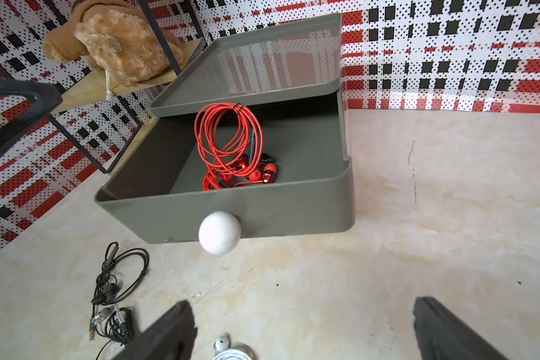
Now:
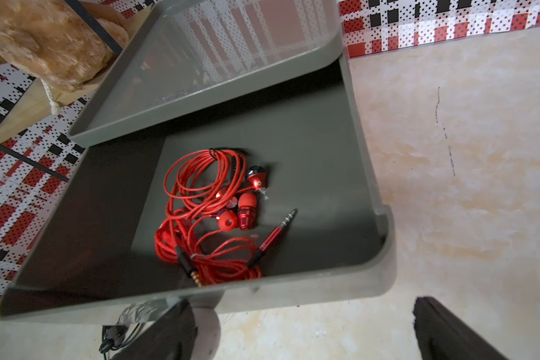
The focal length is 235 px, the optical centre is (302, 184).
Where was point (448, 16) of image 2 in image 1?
[428, 92]
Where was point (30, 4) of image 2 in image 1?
[125, 21]
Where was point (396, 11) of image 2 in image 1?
[389, 81]
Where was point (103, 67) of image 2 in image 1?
[158, 73]
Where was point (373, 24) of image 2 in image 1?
[371, 87]
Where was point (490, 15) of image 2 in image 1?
[458, 97]
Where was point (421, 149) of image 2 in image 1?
[394, 182]
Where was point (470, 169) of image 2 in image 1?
[427, 201]
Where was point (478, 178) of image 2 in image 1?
[433, 208]
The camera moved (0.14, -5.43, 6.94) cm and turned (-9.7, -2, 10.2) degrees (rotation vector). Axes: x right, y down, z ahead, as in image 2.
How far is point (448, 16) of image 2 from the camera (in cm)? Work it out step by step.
In image 1: (428, 92)
Lens distortion: small, but non-square pixels can throw off triangulation
Depth: about 40.0 cm
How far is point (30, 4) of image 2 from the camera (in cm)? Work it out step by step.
In image 1: (125, 21)
Lens distortion: small, but non-square pixels can throw off triangulation
Depth: about 26.9 cm
